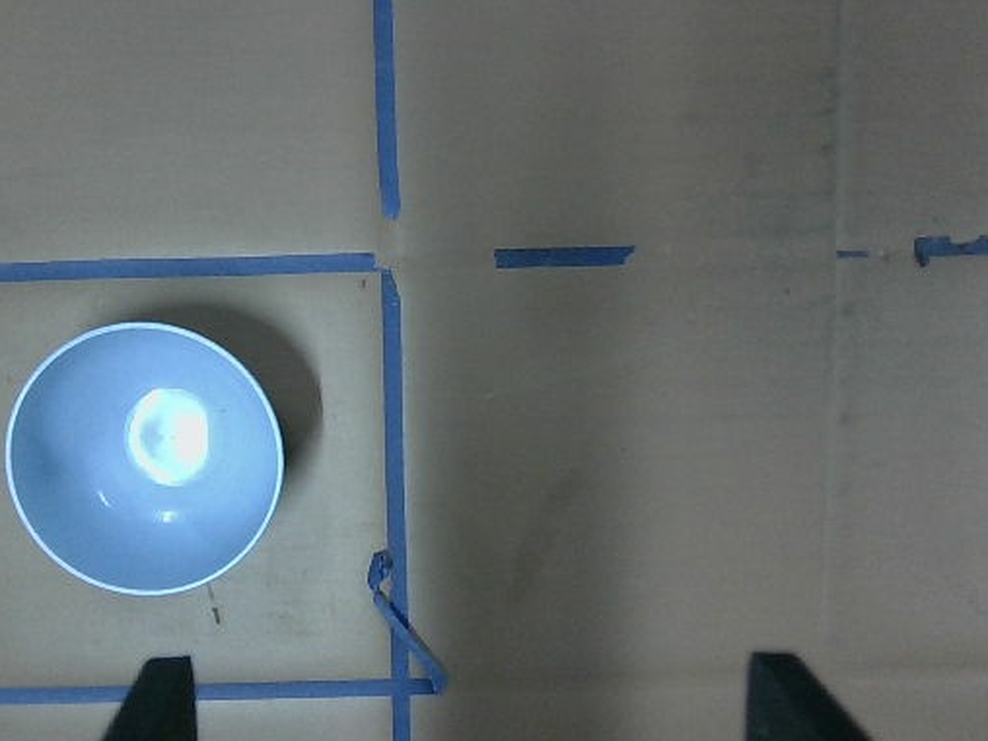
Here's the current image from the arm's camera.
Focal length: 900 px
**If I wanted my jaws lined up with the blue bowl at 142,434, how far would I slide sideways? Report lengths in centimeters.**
left: 15.4

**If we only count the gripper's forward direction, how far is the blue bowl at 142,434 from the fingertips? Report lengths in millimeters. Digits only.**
323

